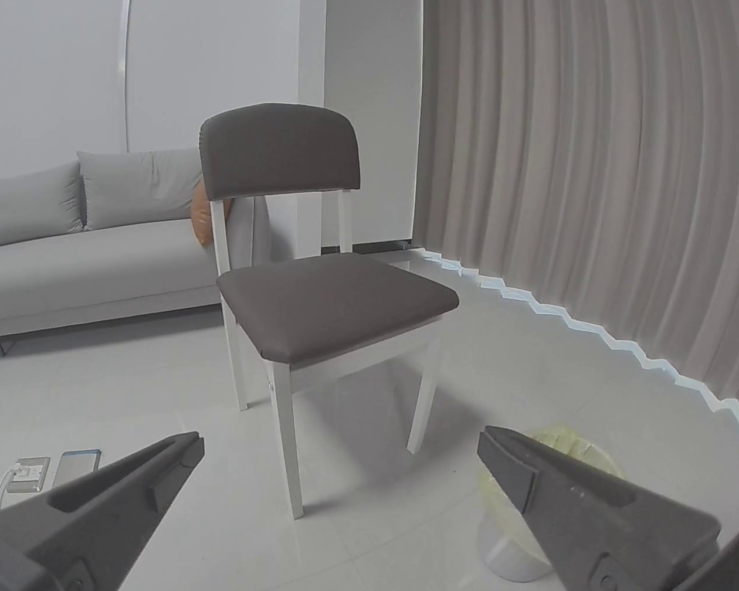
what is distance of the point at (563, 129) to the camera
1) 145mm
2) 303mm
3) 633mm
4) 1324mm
4
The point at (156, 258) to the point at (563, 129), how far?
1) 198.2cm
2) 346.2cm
1
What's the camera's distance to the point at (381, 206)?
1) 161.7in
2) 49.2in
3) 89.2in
3
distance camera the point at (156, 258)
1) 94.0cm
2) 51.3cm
1
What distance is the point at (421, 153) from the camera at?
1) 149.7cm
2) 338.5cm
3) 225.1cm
3
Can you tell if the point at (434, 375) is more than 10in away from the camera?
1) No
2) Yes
2
